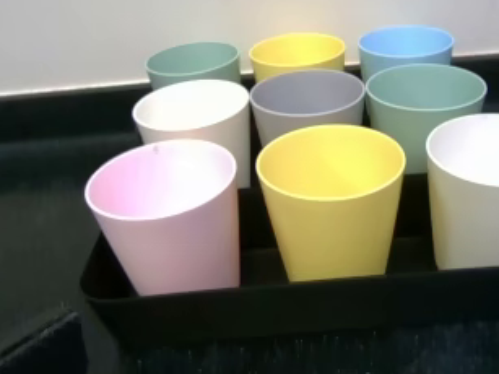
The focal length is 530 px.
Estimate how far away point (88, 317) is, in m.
0.31
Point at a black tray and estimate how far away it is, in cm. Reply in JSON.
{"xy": [418, 295], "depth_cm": 27.5}
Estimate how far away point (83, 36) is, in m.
0.46
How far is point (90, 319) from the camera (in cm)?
31.1
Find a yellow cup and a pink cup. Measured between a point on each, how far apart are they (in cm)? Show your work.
Yellow cup: at (330, 168), depth: about 31.3 cm
Pink cup: at (161, 189), depth: about 30.1 cm
Gap across the image: about 9.8 cm
Depth gap = 31.3 - 30.1 = 1.2 cm
Distance = sqrt(gap across the image^2 + depth gap^2) = sqrt(9.8^2 + 1.2^2) = 9.9 cm
